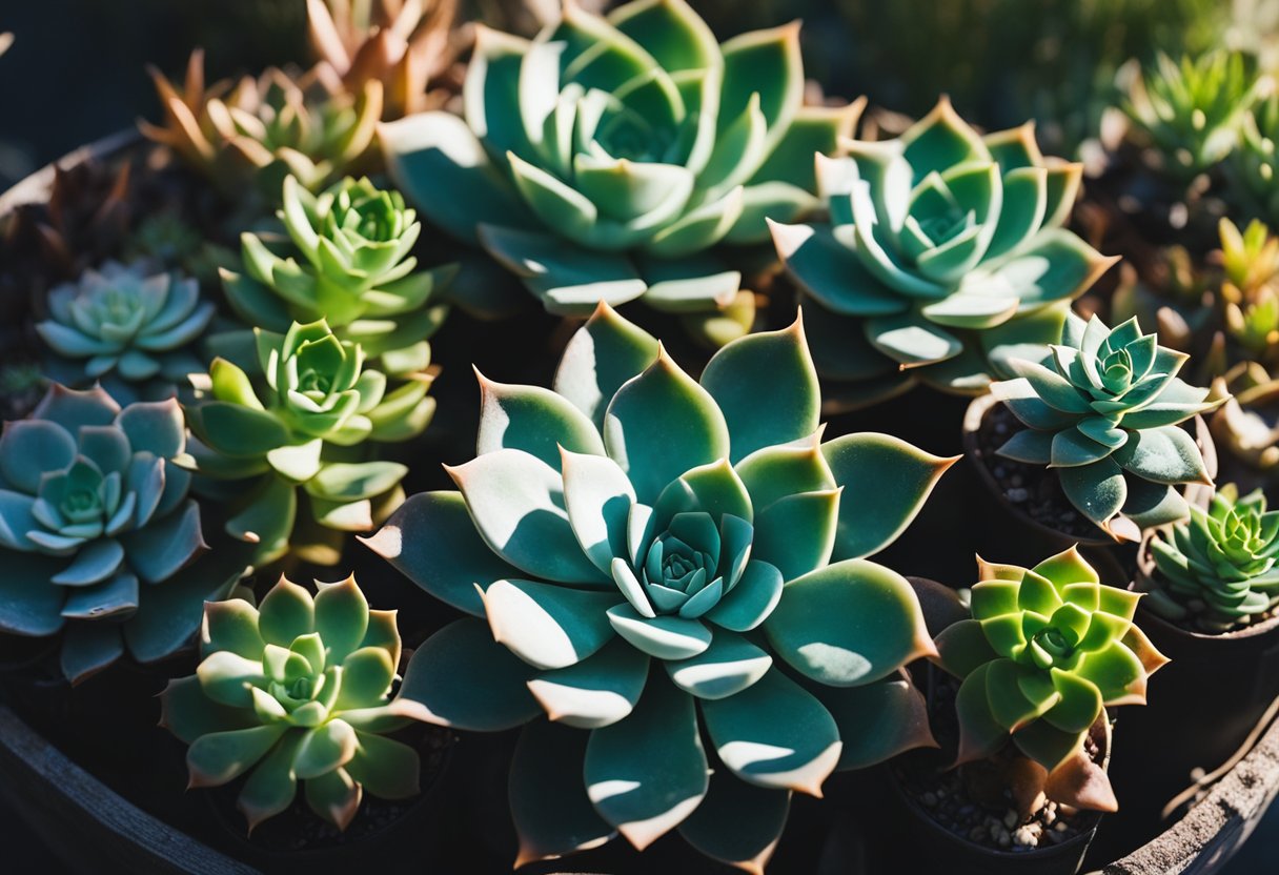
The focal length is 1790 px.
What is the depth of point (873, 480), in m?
0.541
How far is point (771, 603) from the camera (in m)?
0.516
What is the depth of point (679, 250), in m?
0.617
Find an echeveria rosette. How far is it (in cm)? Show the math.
Location: (936, 258)
Edge pixels: (813, 331), (1079, 167)
Size in the image = √((1079 - 813)² + (331 - 167)²) = 312 px
True size ≈ 10.5 cm
Depth = focal length × true size / size in the image = 1790 × 10.5 / 312 = 60.2 cm
